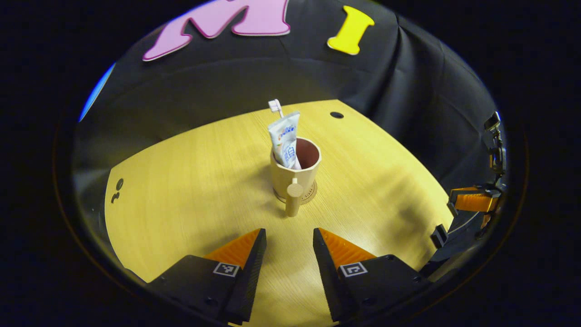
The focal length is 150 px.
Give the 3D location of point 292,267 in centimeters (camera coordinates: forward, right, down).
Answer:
(17.9, 0.3, 17.8)

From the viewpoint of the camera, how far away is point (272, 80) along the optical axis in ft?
1.181

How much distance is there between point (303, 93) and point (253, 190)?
421 mm

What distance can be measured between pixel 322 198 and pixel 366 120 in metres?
0.446

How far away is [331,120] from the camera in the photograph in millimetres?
475

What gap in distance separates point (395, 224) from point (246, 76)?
0.553m

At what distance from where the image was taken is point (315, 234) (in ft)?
0.420

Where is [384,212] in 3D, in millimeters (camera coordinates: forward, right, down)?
(255, 202, 111)

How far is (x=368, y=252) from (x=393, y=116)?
0.884 m

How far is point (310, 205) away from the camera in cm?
26.6

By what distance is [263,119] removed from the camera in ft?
1.430

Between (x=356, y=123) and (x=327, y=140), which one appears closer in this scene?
(x=327, y=140)

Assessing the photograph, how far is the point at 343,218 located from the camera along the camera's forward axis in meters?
0.249

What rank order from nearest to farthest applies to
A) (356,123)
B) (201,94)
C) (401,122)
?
(201,94)
(356,123)
(401,122)

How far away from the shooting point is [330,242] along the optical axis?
0.107 metres

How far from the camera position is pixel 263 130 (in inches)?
15.77

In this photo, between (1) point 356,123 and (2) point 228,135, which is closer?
(2) point 228,135

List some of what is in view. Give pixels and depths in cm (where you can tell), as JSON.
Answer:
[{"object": "round coaster", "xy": [311, 192]}, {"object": "pale wooden desktop", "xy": [181, 190], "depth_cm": 24.9}]
